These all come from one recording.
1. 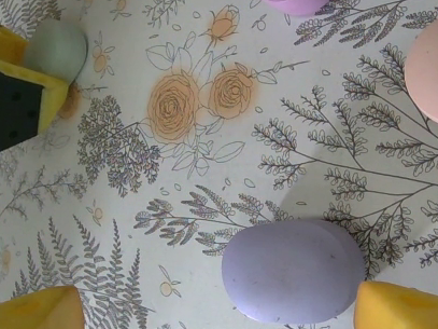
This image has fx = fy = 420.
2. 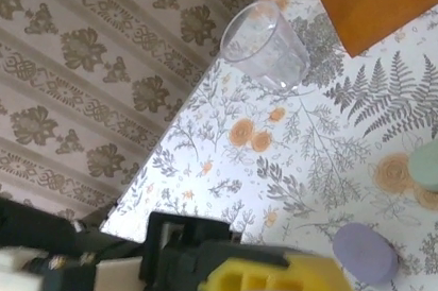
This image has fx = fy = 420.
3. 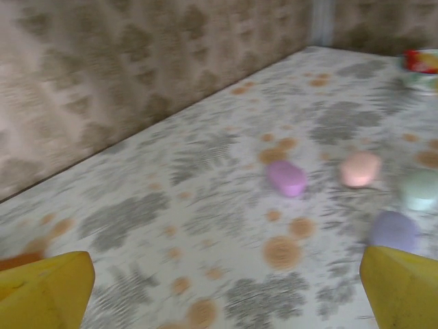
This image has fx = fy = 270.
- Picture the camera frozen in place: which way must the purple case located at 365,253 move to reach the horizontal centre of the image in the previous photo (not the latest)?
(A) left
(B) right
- (A)
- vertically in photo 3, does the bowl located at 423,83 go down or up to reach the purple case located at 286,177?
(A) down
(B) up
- (A)
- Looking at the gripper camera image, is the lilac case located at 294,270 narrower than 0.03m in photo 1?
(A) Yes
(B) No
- (B)
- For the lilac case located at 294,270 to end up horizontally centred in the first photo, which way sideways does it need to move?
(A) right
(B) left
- (B)
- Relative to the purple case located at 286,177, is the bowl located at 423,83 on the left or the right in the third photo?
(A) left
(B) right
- (B)
